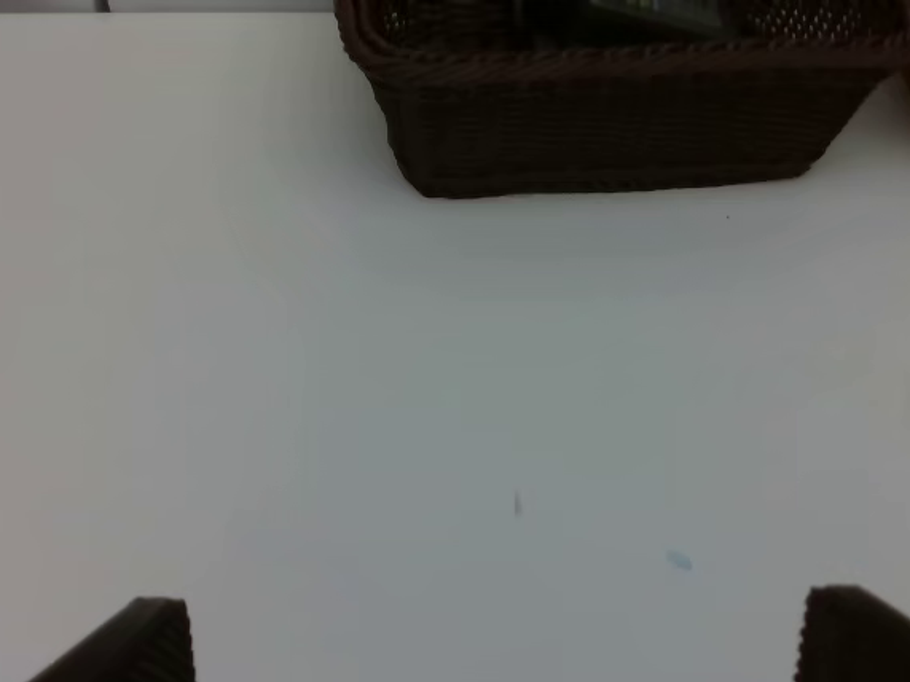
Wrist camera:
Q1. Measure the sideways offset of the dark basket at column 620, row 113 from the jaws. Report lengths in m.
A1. Should be 0.076 m to the right.

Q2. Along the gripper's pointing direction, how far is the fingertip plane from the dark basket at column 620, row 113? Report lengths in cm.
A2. 40.4 cm.

